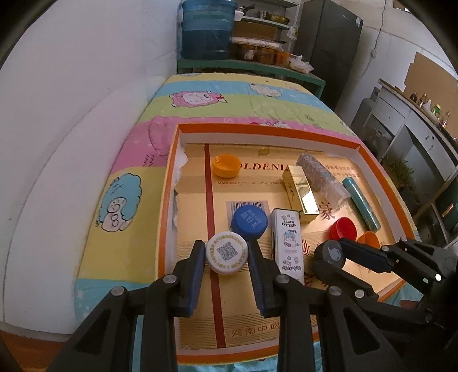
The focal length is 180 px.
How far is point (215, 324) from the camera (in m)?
0.10
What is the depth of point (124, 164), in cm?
19.4
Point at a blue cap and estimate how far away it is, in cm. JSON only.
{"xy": [248, 222], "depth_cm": 13.9}
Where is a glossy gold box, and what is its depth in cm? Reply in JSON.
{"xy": [301, 197], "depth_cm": 15.5}
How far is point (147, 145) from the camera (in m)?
0.22
